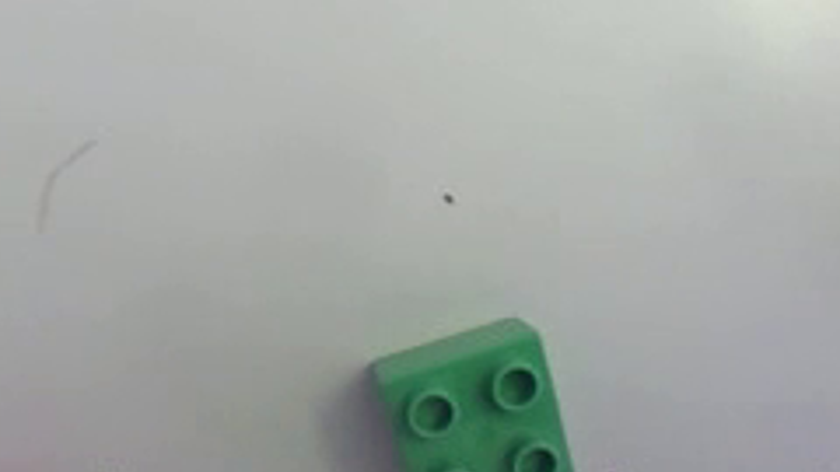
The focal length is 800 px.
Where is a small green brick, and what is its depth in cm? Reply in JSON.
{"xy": [467, 431], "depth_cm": 14.7}
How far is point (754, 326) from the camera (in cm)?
16.4
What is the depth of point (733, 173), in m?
0.160
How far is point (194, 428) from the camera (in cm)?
16.3
